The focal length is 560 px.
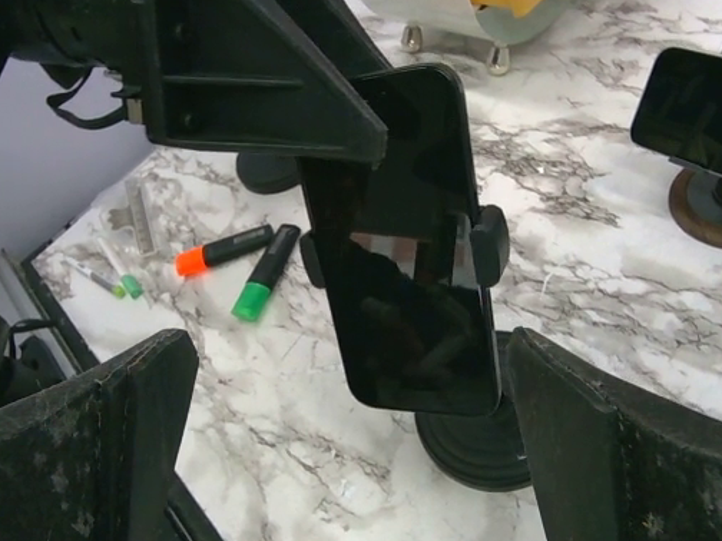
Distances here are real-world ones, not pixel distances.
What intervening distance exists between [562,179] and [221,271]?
0.337 metres

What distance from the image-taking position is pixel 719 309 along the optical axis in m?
0.377

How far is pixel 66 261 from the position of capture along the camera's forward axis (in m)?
0.672

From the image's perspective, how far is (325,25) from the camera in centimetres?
22.4

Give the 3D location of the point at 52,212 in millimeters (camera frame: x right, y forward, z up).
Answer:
(-410, 747, 77)

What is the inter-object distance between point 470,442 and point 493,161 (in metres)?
0.270

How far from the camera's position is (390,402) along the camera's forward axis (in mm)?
256

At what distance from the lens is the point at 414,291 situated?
0.746 feet

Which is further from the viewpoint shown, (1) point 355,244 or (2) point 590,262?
(2) point 590,262

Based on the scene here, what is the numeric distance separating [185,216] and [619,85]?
473 millimetres

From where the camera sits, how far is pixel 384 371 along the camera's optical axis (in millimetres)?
250

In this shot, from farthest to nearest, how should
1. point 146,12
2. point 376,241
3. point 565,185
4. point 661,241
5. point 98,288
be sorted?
point 98,288, point 565,185, point 661,241, point 376,241, point 146,12

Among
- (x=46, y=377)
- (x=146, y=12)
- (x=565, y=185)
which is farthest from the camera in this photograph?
(x=46, y=377)

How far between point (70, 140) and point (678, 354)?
0.717 meters

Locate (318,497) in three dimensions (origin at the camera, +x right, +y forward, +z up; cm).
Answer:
(-3.0, 40.3, -16.3)

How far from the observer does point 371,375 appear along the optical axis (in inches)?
9.98

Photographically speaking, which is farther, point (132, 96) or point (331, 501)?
point (331, 501)

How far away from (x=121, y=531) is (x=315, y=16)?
195mm

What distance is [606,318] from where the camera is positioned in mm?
402

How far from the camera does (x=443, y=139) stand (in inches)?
7.79

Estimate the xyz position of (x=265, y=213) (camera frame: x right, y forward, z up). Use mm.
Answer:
(-100, 594, 59)

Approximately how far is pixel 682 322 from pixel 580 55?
31.4 cm

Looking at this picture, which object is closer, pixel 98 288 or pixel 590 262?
pixel 590 262
